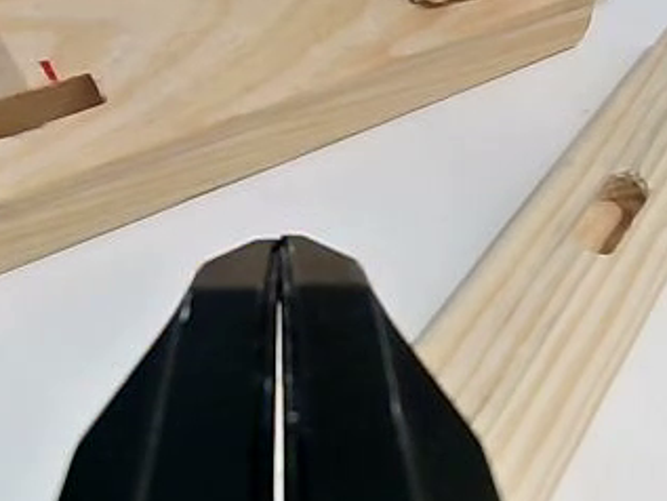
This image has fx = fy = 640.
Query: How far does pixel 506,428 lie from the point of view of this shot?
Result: 13.7 cm
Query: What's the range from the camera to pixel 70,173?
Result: 14.3 cm
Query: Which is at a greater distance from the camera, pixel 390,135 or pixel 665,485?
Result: Pixel 390,135
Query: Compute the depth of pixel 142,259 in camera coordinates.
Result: 16.1 cm
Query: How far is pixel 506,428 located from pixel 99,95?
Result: 12.4 cm
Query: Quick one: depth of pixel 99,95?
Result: 15.9 cm
